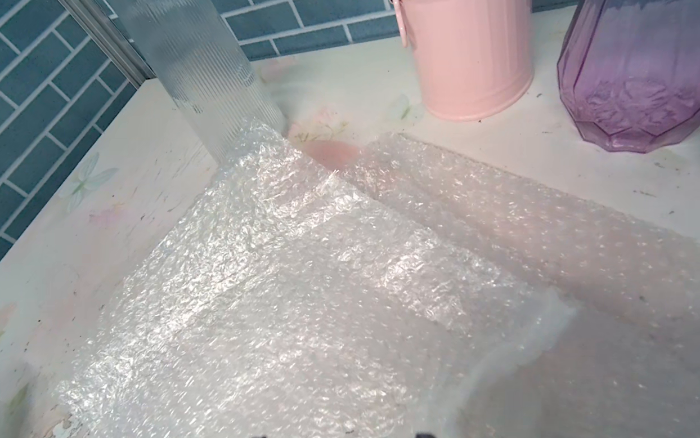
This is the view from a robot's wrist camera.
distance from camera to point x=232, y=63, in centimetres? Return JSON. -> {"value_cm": 35.4}
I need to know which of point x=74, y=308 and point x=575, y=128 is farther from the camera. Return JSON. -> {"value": "point x=74, y=308"}
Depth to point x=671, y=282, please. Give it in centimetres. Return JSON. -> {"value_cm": 20.6}
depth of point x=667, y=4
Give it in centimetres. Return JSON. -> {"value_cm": 19.5}
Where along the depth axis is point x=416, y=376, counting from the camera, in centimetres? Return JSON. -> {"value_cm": 21.8}
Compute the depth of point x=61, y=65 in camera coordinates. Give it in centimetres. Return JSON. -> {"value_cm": 60.0}
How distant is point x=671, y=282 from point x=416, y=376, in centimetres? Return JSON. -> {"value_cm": 14.0}
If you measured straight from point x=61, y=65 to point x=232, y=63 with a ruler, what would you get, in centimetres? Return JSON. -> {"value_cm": 44.6}
